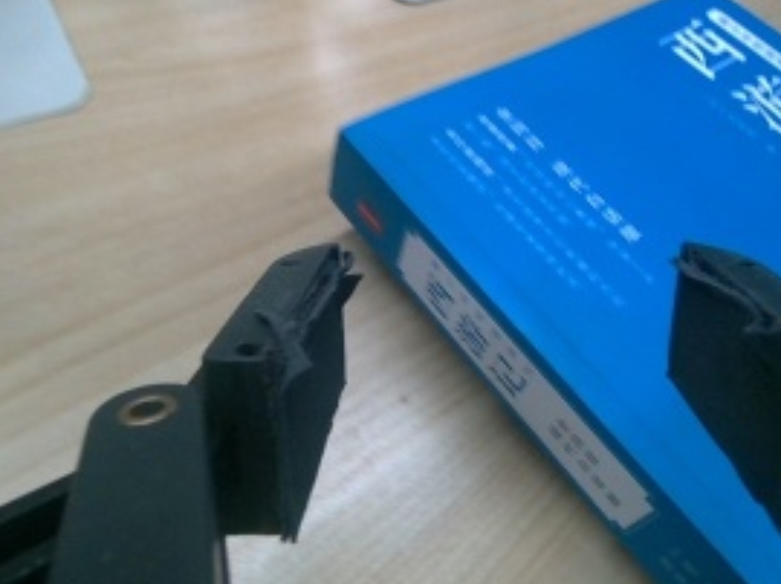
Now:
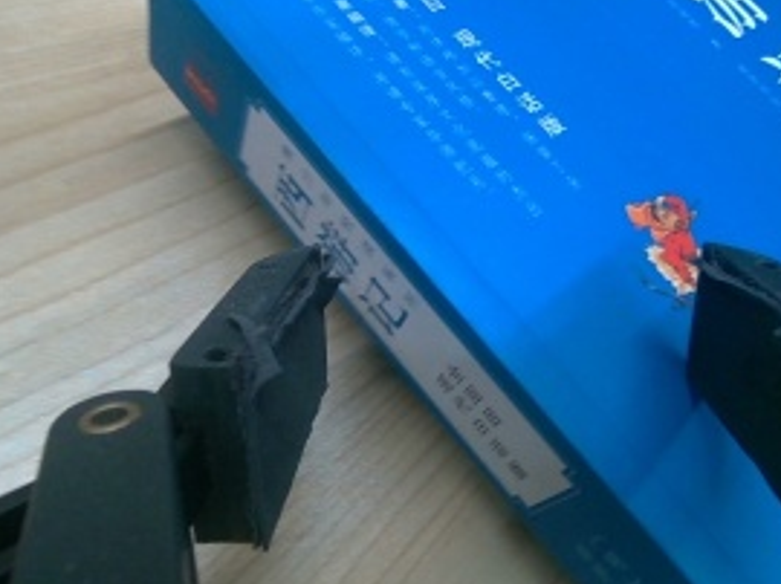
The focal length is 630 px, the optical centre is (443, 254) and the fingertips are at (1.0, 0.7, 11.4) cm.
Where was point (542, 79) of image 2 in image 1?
[621, 194]
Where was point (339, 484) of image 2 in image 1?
[476, 512]
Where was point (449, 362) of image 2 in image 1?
[557, 416]
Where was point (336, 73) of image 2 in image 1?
[467, 205]
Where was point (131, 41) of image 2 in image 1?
[309, 176]
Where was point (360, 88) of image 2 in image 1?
[484, 215]
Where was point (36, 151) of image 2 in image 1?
[252, 264]
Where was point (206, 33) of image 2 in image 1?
[375, 182]
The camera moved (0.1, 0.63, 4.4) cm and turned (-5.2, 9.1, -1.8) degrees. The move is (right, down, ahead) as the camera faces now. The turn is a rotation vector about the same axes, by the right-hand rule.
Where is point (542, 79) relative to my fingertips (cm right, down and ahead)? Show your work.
In image 1: (621, 194)
Lens distortion: small
Corrected for the turn = (621, 194) rotated by (5.2, -9.1, 1.8) degrees = (521, 142)
Shift in y = 142 - 79 = 63 px
Pixels from centre = 142 - 254 = -112 px
Depth = (focal length × move down - pixels from centre × move ahead) / shift = (630 × 0.63 - (-112) × 4.4) / 63 = (396.9 - (-492.8)) / 63 = 889.7 / 63 = 14.1 cm
Right of the camera = (x - centre x) × depth / focal length = (542 - 443) × 14.1 / 630 = 2.2 cm
Down from the camera = (y - centre y) × depth / focal length = (79 - 254) × 14.1 / 630 = -3.9 cm
Offset = (right, down, depth) - fingertips = (2.2, -3.9, 14.1) - (1.0, 0.7, 11.4) = (1.2, -4.6, 2.7) cm
Is that point where the fingertips would close? no
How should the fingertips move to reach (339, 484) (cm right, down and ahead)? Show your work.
In image 1: (476, 512)
Lens distortion: small
Corrected for the turn = (476, 512) rotated by (5.2, -9.1, 1.8) degrees = (369, 448)
Shift in y = 448 - 484 = -36 px
Pixels from centre = 448 - 254 = 194 px
Depth = (focal length × move down - pixels from centre × move ahead) / shift = (630 × 0.63 - 194 × 4.4) / (-36) = (396.9 - 853.6) / (-36) = -456.7 / (-36) = 12.7 cm
Right of the camera = (x - centre x) × depth / focal length = (339 - 443) × 12.7 / 630 = -2.1 cm
Down from the camera = (y - centre y) × depth / focal length = (484 - 254) × 12.7 / 630 = 4.6 cm
Offset = (right, down, depth) - fingertips = (-2.1, 4.6, 12.7) - (1.0, 0.7, 11.4) = (-3.1, 3.9, 1.3) cm
Is that point where the fingertips would close? no
